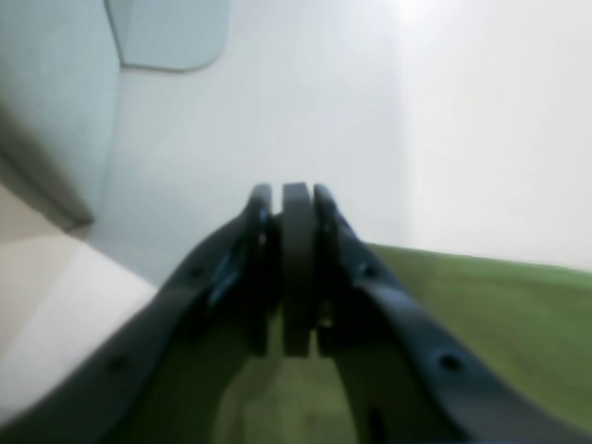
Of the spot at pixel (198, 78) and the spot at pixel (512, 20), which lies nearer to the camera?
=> The nearer to the camera, of the spot at pixel (198, 78) and the spot at pixel (512, 20), is the spot at pixel (198, 78).
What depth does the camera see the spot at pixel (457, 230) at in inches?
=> The depth at the spot at pixel (457, 230) is 9.4 inches.
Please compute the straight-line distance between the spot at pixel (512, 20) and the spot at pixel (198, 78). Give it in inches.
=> The actual distance between the spot at pixel (512, 20) and the spot at pixel (198, 78) is close to 8.9 inches.
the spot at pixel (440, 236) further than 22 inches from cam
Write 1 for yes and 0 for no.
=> 0
